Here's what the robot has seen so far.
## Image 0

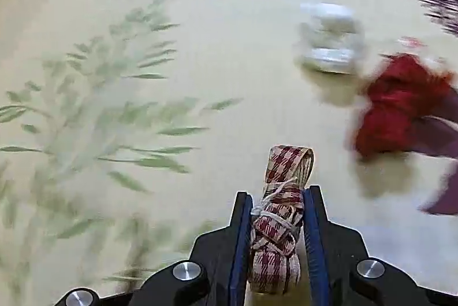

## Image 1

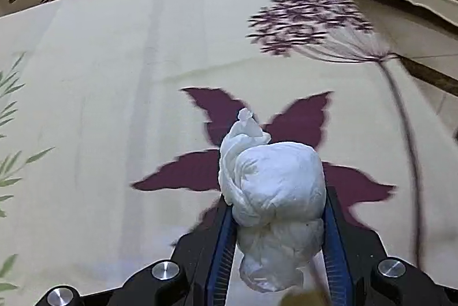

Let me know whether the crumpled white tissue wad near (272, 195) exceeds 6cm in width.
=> No.
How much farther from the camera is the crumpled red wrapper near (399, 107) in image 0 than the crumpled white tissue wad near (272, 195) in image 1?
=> 6.4cm.
